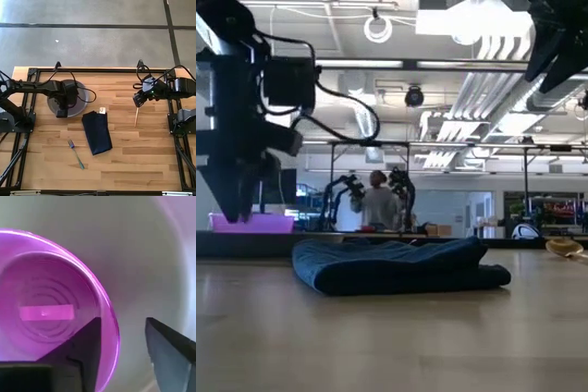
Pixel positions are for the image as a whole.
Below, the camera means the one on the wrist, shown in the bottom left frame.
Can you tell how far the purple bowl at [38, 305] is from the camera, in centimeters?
14.3
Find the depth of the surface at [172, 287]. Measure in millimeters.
138
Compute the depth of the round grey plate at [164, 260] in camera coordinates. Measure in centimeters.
13.4
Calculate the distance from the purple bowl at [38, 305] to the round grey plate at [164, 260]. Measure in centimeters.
10.4
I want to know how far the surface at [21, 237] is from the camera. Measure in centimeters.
11.4
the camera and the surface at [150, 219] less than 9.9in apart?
Yes.
